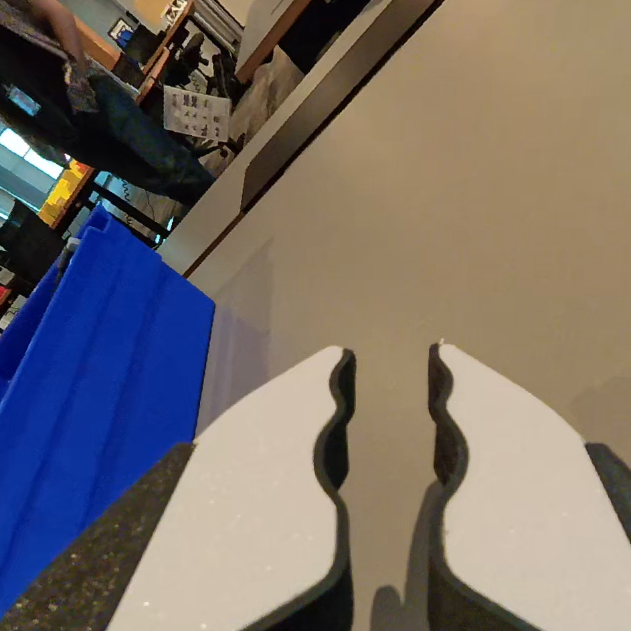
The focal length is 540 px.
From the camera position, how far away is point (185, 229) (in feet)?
2.276

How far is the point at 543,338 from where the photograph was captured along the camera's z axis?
0.562ft

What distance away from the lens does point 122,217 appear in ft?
17.917

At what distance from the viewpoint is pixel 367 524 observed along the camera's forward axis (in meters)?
0.187

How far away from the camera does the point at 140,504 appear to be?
84 millimetres

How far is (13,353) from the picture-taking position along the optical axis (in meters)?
0.495

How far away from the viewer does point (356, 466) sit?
210 mm

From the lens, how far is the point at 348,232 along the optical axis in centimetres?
33.6

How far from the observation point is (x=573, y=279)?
176mm
